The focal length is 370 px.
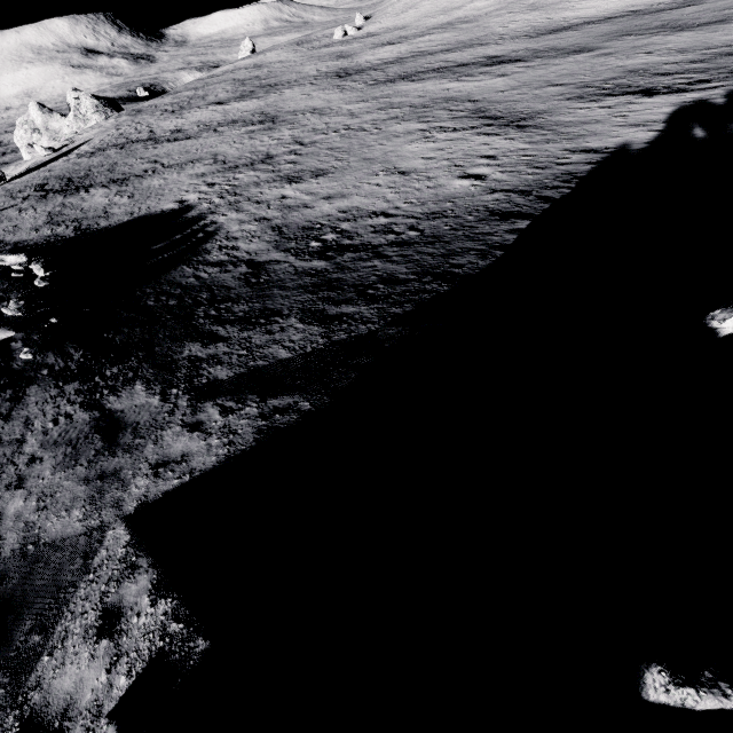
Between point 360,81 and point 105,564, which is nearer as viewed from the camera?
point 105,564

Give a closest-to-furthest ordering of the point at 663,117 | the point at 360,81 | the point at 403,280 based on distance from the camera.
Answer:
1. the point at 403,280
2. the point at 663,117
3. the point at 360,81

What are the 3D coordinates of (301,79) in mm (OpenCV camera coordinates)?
(-10511, -46602, 59531)

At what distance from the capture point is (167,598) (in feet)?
14.5

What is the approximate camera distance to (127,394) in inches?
413

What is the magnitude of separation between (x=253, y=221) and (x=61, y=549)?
59.7ft

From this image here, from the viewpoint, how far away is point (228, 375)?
10250 millimetres

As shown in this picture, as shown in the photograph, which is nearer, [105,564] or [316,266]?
[105,564]

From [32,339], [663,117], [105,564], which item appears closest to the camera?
[105,564]

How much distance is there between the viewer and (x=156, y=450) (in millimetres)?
8289

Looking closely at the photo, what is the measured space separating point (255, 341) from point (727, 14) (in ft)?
193

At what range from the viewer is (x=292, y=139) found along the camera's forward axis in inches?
1291

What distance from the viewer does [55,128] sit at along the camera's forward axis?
231 feet

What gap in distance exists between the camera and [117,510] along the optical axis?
23.4ft

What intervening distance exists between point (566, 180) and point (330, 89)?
43716mm

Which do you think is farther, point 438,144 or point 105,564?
point 438,144

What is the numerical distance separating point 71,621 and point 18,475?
545cm

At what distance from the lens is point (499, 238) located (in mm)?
13320

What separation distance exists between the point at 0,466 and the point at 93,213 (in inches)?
972

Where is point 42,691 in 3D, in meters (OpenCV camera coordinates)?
(-3.87, 3.88, 4.38)

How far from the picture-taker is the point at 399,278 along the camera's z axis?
491 inches

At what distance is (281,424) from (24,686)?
15.8 ft

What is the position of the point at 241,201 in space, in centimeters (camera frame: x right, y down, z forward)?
(-810, -1069, 2367)
